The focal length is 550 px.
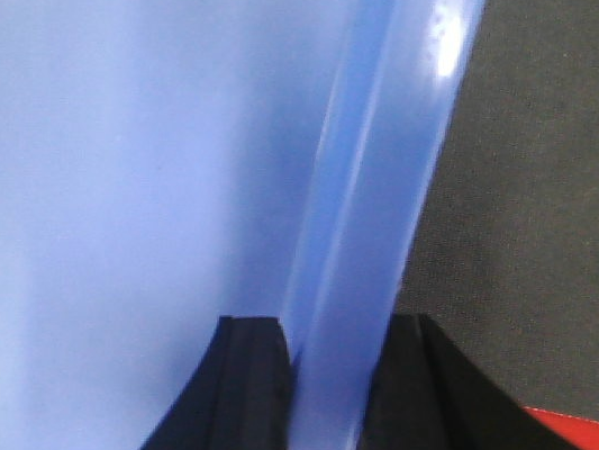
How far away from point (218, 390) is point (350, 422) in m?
0.03

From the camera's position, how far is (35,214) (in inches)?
6.18

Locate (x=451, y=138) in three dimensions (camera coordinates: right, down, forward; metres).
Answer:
(0.093, -0.053, 0.336)

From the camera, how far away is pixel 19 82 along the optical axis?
0.487 ft

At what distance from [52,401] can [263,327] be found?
0.329 feet

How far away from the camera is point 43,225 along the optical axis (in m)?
0.16

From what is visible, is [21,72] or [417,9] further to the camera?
[21,72]

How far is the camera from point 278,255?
158mm

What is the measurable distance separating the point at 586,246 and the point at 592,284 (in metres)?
0.02

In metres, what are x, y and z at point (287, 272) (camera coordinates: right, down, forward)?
(-0.003, 0.014, 0.158)

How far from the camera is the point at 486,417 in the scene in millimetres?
75

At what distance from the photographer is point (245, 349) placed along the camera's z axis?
96 millimetres

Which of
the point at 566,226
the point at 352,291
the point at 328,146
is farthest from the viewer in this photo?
the point at 566,226

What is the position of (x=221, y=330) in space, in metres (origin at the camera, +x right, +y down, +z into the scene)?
(-0.014, 0.019, 0.104)

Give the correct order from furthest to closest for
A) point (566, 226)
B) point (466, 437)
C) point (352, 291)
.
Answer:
1. point (566, 226)
2. point (352, 291)
3. point (466, 437)

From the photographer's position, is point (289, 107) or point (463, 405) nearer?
point (463, 405)

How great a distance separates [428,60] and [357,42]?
0.04m

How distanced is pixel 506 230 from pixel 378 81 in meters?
0.26

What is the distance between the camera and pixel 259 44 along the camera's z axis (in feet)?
0.48

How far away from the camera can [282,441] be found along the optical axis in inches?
3.30

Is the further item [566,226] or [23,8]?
[566,226]

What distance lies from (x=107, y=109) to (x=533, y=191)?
254 millimetres

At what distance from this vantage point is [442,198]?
0.33 m
